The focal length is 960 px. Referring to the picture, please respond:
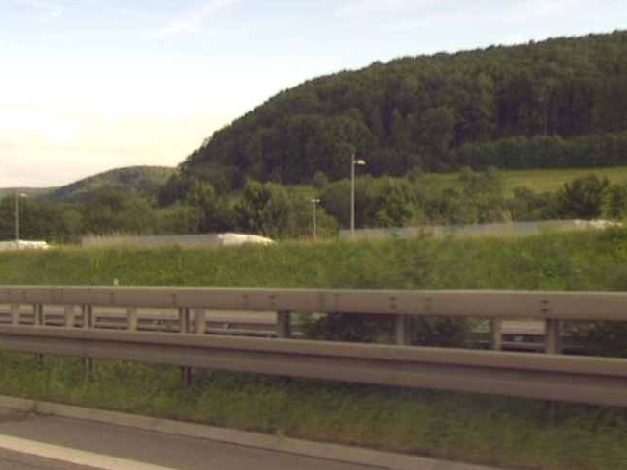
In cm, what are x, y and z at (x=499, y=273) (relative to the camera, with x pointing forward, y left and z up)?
(3104, -601, -123)

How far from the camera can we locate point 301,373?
7.95 m

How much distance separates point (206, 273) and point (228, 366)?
32308mm

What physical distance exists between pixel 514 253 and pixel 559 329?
24.1 m

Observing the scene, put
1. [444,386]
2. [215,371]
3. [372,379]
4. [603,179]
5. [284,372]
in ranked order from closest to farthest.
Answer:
[444,386] → [372,379] → [284,372] → [215,371] → [603,179]

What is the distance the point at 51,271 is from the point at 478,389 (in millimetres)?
43750

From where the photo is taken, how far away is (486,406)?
7.34m

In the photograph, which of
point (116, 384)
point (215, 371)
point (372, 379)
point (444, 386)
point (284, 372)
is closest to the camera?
point (444, 386)

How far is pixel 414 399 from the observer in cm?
769

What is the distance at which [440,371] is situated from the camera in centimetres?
715

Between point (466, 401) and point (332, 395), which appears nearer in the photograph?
point (466, 401)

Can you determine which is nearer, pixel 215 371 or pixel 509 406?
pixel 509 406

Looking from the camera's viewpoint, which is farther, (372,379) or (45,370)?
(45,370)

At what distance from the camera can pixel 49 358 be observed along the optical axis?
33.9 ft

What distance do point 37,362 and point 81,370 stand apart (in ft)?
5.87

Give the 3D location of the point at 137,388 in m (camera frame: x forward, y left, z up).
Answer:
(10.64, 1.97, -1.67)

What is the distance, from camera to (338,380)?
7.66m

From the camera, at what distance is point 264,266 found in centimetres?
3851

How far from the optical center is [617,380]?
6284 mm

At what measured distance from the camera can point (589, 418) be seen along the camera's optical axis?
7.25 m

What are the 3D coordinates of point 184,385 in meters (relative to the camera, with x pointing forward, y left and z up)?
(9.87, 1.34, -1.52)

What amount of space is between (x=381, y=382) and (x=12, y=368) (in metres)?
6.49

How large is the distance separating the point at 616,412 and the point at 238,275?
32213 mm
